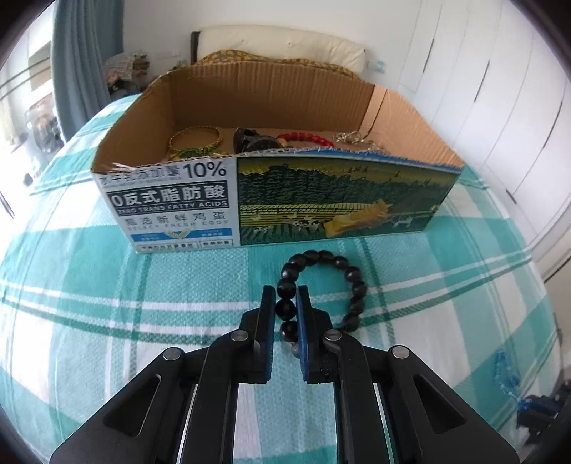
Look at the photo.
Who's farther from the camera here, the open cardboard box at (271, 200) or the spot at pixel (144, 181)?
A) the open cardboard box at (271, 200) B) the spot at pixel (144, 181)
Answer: A) the open cardboard box at (271, 200)
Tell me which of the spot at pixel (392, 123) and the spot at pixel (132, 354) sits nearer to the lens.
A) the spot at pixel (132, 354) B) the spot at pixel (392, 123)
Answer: A) the spot at pixel (132, 354)
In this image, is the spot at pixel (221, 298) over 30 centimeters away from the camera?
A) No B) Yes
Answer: A) No
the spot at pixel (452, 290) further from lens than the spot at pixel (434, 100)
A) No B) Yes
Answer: A) No
